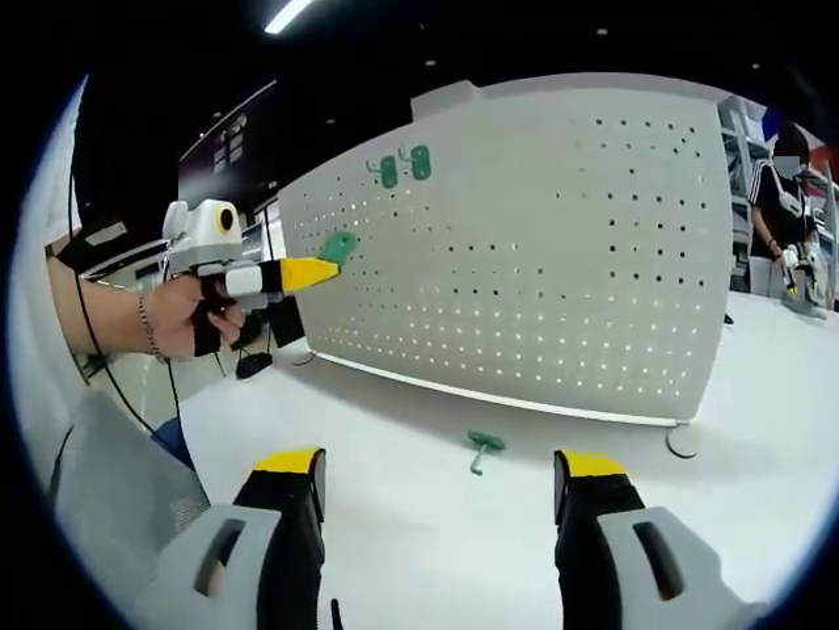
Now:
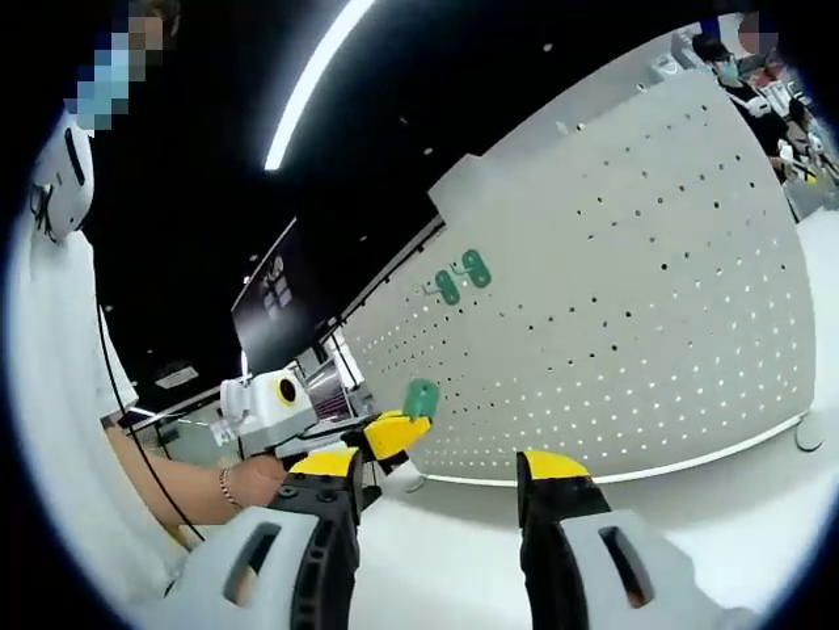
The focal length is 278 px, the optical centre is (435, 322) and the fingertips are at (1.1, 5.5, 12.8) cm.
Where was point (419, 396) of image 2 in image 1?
[337, 245]
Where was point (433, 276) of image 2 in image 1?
[380, 159]
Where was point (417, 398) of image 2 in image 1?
[334, 246]
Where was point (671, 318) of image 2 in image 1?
[601, 292]
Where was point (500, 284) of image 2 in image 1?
[437, 185]
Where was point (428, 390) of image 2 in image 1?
[346, 241]
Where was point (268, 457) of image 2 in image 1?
[190, 278]
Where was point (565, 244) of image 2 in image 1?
[519, 187]
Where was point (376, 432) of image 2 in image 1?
[290, 264]
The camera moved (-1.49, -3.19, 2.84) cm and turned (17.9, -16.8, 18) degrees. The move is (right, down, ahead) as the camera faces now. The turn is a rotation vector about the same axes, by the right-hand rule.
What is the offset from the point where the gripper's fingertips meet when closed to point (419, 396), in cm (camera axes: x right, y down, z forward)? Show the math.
Match in image 1: (337, 245)
Lens distortion: too large to triangulate
Estimated depth ≈ 20.7 cm
Right of the camera ≈ -1.2 cm
Down from the camera ≈ 5.7 cm
Offset = (right, down, depth) - fingertips = (-1.2, 5.7, 20.7) - (1.1, 5.5, 12.8) = (-2.3, 0.2, 7.9) cm
If I closed now, would that point be between the fingertips? no
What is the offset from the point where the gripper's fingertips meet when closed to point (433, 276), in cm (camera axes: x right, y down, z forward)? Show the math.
Match in image 1: (380, 159)
Lens distortion: too large to triangulate
Estimated depth ≈ 35.4 cm
Right of the camera = (x - centre x) * depth / focal length = (433 - 435) * 35.4 / 278 = -0.3 cm
Down from the camera = (y - centre y) * depth / focal length = (276 - 322) * 35.4 / 278 = -5.9 cm
Offset = (right, down, depth) - fingertips = (-0.3, -5.9, 35.4) - (1.1, 5.5, 12.8) = (-1.4, -11.4, 22.6) cm
If I closed now, would that point be between the fingertips? no
